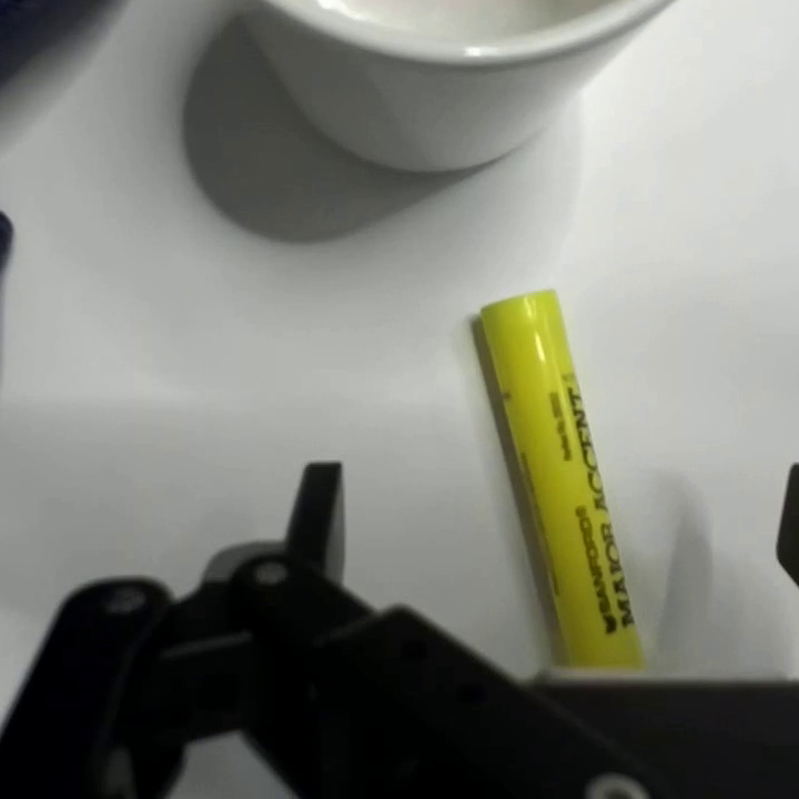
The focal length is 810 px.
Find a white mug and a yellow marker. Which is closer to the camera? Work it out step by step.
White mug: pixel (434, 104), depth ~ 13.2 cm
Yellow marker: pixel (562, 444), depth ~ 18.3 cm
Depths: 13.2 < 18.3
Closer to the camera: white mug
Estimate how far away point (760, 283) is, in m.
0.20
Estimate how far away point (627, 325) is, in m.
0.20
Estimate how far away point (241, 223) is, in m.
0.20
